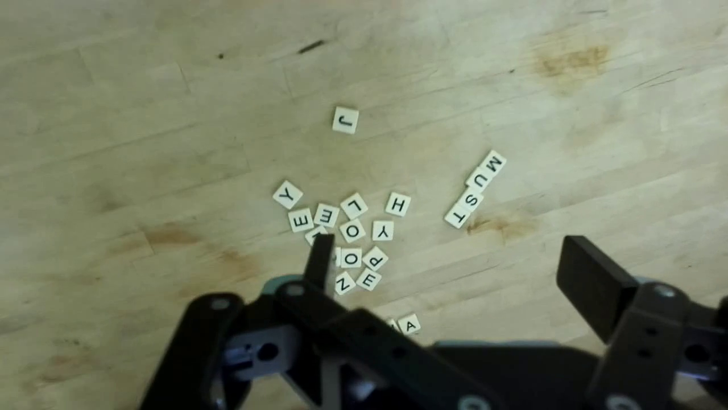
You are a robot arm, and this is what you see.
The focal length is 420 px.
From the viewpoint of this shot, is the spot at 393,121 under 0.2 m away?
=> no
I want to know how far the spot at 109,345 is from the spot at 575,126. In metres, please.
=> 0.464
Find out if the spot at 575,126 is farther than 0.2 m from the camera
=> yes
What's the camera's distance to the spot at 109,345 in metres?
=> 0.377
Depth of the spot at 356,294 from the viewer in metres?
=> 0.399
